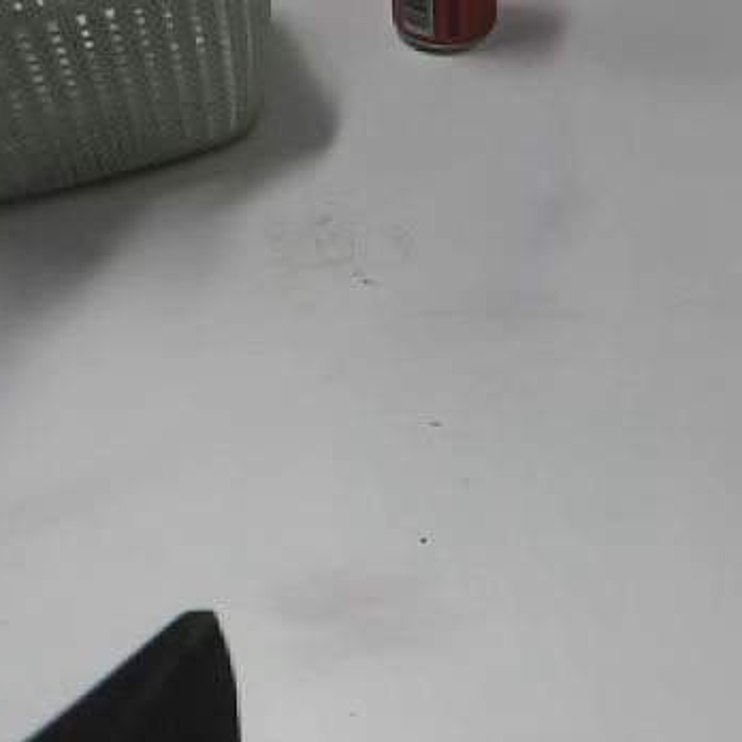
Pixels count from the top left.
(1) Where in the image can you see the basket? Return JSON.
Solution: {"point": [54, 94]}
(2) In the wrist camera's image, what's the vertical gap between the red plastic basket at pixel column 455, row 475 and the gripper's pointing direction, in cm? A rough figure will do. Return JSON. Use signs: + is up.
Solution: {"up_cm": null}
